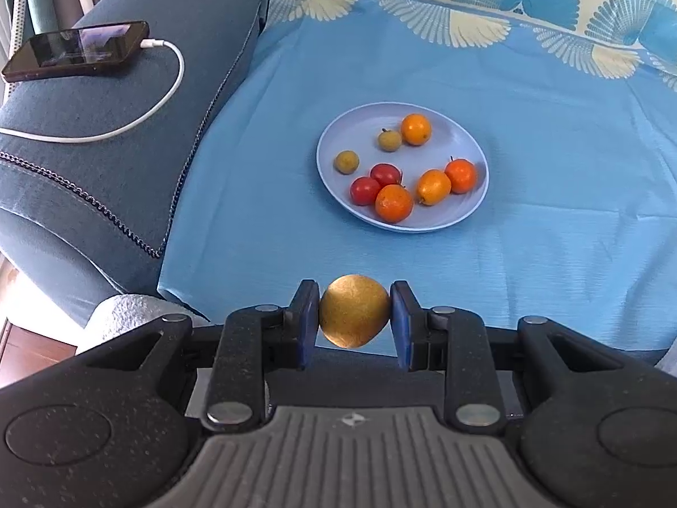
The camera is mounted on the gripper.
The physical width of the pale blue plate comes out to 7.6 inches.
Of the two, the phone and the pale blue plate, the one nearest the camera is the phone.
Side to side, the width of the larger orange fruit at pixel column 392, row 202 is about 1.5 inches.
